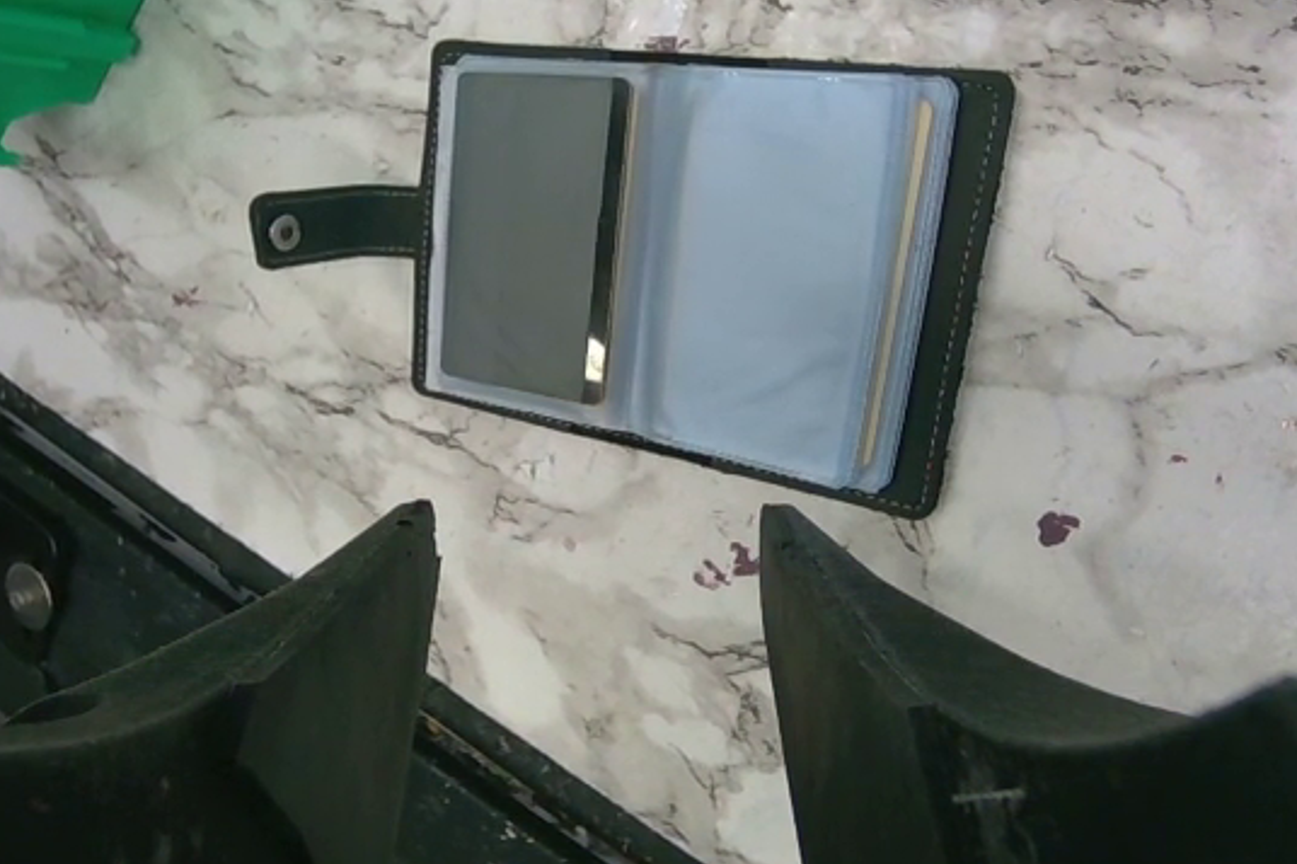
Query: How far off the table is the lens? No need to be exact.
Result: 23 cm
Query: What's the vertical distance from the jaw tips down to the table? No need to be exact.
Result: 11 cm
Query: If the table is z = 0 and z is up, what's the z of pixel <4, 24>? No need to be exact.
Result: 5 cm
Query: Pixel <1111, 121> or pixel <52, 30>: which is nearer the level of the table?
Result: Pixel <1111, 121>
